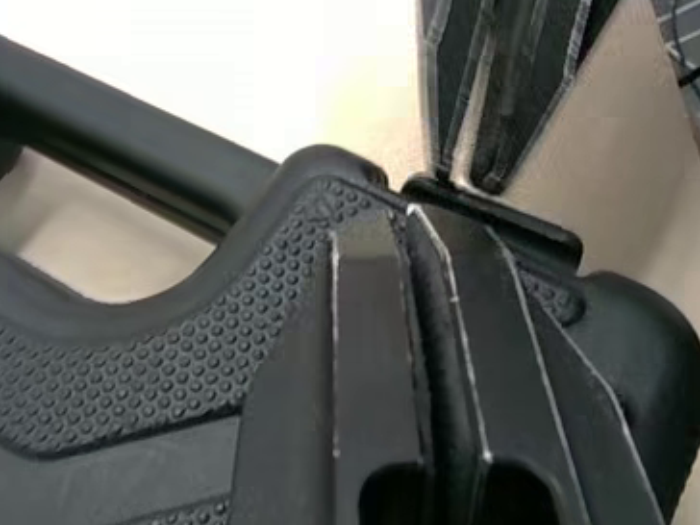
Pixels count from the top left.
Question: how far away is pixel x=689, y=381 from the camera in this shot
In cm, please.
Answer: about 10.0 cm

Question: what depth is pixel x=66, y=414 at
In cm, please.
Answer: about 9.7 cm

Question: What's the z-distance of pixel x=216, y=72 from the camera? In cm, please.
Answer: about 22.6 cm

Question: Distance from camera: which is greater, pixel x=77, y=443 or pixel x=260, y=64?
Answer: pixel x=260, y=64

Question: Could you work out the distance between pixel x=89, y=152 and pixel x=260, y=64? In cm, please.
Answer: about 7.7 cm

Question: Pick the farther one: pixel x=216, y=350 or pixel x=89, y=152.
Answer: pixel x=89, y=152

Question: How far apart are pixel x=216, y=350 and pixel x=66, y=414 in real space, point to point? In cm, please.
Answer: about 2.0 cm

